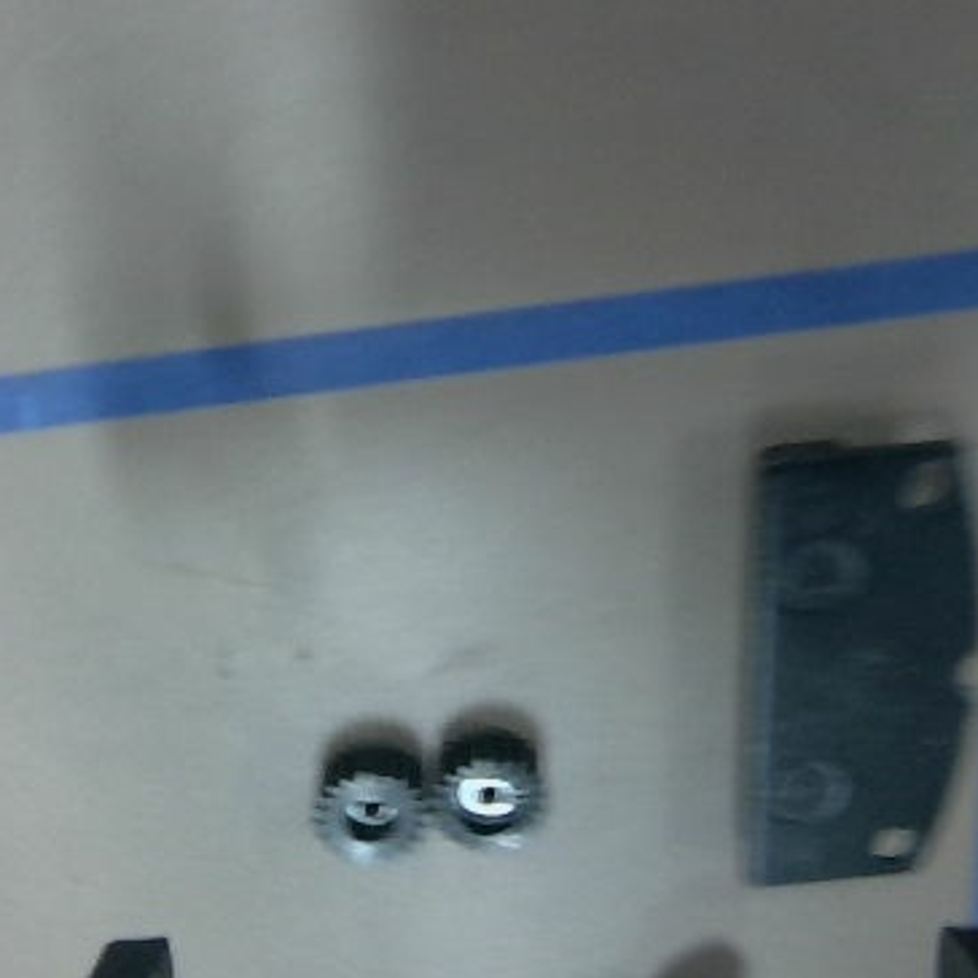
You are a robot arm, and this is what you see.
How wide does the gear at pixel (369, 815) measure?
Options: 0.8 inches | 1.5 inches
0.8 inches
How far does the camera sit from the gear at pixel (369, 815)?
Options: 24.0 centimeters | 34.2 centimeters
24.0 centimeters
